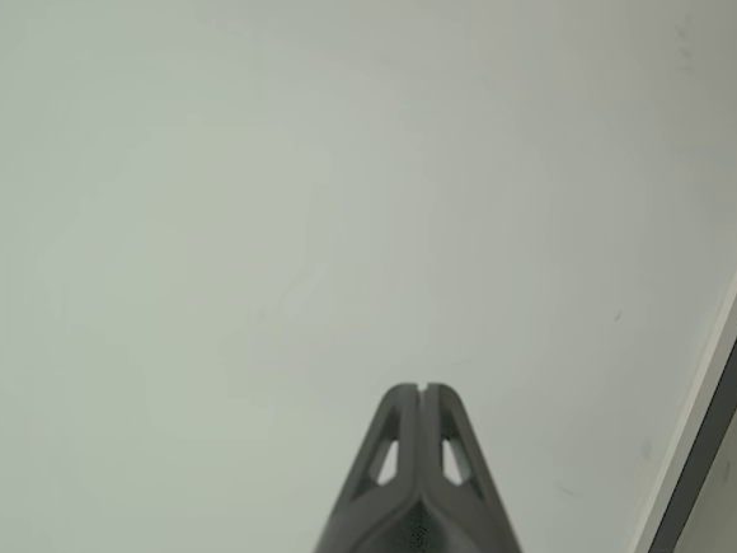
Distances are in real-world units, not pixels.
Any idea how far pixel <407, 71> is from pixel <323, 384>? roughly 360 millimeters
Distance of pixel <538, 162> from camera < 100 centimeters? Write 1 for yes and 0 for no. 1
